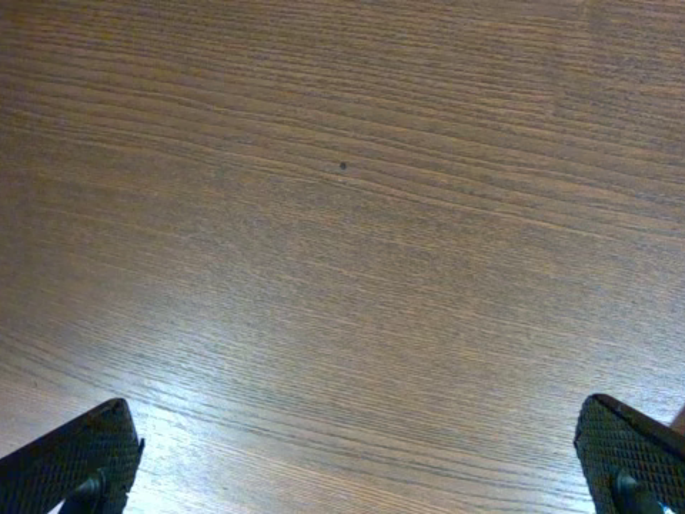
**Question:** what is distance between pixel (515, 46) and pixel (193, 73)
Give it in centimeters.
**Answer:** 17 centimeters

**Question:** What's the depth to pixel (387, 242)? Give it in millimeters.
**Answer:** 250 millimeters

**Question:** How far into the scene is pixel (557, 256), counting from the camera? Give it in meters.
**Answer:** 0.23 meters

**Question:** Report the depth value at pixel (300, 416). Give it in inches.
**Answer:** 11 inches

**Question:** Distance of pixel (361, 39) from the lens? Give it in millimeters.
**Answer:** 233 millimeters

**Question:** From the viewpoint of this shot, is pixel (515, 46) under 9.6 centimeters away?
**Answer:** no

